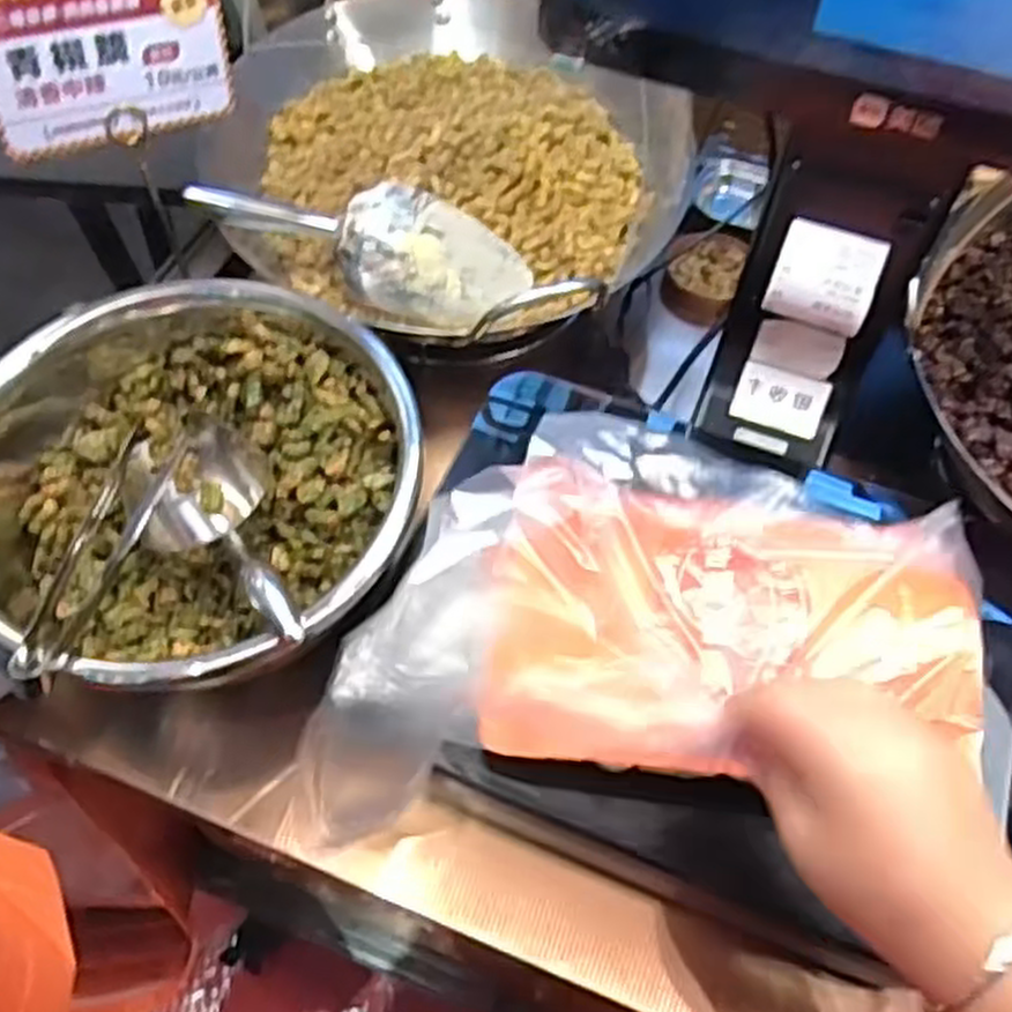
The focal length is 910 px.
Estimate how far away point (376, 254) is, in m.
0.646
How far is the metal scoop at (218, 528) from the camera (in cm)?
57.6
